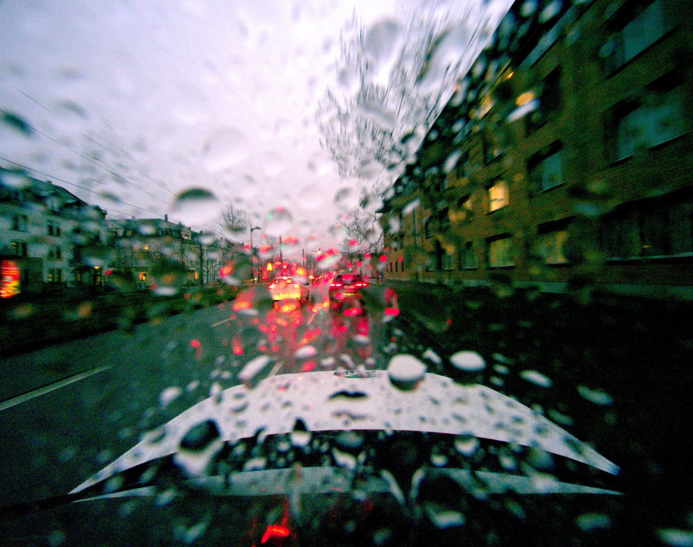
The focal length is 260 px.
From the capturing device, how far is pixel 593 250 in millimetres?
10138

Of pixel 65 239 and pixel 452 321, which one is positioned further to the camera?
pixel 65 239

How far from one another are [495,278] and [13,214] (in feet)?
178

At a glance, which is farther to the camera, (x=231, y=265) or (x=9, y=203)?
(x=9, y=203)

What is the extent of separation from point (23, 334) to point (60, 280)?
47.0 metres

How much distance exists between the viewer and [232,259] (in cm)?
2119

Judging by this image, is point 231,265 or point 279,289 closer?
point 279,289

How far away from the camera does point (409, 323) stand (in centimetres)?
775

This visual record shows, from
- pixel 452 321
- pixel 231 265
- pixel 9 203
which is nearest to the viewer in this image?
pixel 452 321

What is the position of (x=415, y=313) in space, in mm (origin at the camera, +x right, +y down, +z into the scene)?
(2135, 1376, 8607)

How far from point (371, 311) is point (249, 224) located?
15.9 m

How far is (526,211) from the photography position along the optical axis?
13520 mm

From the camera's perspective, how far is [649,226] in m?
10.5

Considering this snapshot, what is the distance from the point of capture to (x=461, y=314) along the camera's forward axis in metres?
8.07

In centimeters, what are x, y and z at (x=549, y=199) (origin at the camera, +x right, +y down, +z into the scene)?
(925, -335, 1214)

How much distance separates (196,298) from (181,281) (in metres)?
62.4

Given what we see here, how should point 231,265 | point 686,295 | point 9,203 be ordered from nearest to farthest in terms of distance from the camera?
1. point 686,295
2. point 231,265
3. point 9,203

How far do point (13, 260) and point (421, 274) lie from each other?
39.5 m

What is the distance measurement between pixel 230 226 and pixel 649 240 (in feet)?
79.9

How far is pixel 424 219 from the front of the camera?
1120 inches

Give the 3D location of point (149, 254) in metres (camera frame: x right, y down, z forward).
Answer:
(-48.66, -4.25, 62.62)

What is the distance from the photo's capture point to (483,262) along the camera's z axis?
57.7 feet

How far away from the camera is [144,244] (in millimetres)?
63073
